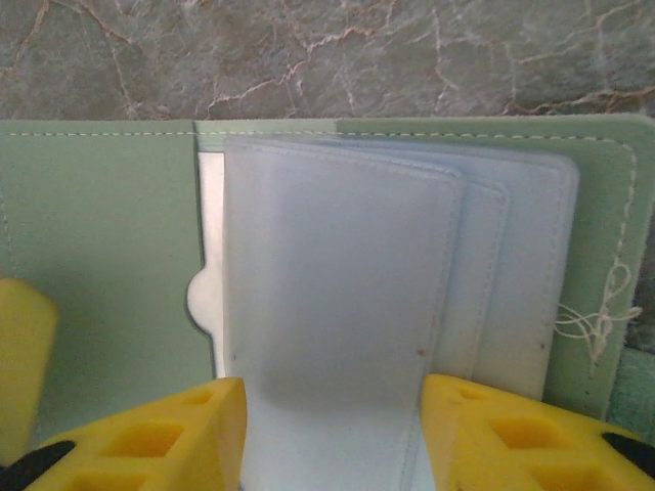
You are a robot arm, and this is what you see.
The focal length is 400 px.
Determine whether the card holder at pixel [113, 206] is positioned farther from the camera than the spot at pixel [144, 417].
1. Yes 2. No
1
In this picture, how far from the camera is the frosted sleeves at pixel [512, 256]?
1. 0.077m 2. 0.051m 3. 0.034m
1
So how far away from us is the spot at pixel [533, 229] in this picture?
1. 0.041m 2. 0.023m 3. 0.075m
3
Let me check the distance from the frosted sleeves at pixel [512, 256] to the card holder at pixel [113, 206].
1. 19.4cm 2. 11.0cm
2
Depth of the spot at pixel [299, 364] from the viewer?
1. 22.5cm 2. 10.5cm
2
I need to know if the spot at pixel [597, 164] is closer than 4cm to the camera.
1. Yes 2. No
2
